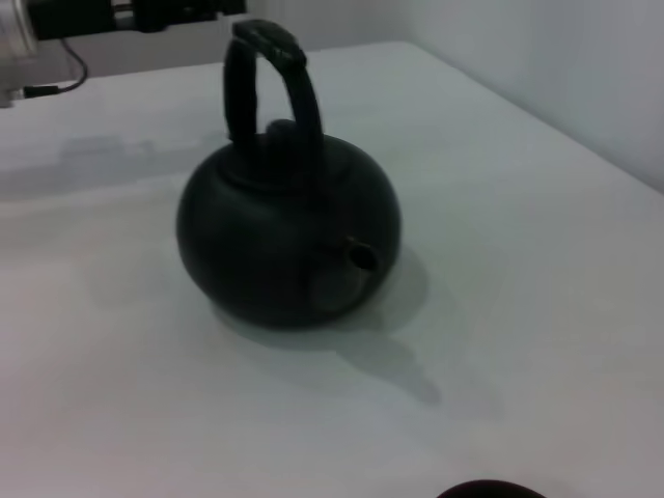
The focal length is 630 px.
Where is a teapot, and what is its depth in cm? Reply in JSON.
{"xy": [286, 233], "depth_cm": 31.4}
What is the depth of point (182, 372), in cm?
33.9
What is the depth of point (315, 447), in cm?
29.8
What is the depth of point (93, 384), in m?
0.334
